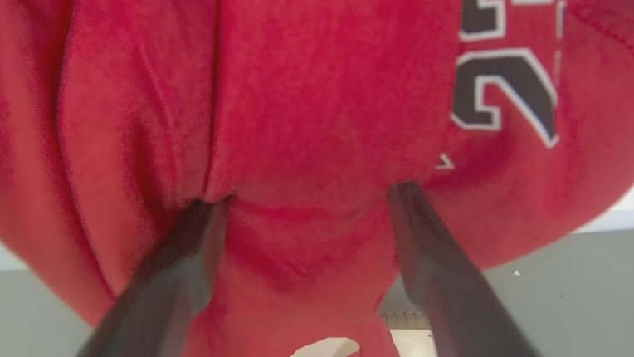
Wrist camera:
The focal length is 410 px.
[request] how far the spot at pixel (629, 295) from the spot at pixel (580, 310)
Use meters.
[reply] 0.064 m.
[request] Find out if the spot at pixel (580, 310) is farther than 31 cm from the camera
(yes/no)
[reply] Yes.
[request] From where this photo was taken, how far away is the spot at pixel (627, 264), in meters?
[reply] 0.453 m.
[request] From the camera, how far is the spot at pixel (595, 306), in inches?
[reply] 17.3 in.
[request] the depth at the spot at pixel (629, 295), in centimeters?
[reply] 44.6 cm.
